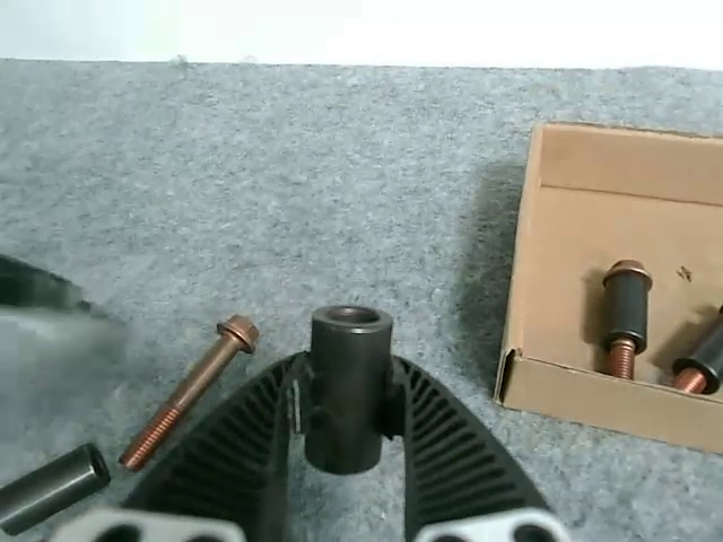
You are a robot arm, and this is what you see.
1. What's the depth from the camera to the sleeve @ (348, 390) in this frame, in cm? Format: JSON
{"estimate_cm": 11.0}
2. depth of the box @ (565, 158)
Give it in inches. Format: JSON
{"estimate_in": 11.3}
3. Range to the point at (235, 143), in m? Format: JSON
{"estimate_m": 0.357}
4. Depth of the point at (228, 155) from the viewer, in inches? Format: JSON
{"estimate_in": 13.7}
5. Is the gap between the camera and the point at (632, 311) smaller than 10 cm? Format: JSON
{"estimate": false}
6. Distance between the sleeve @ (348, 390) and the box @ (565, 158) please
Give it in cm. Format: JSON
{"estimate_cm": 22.8}
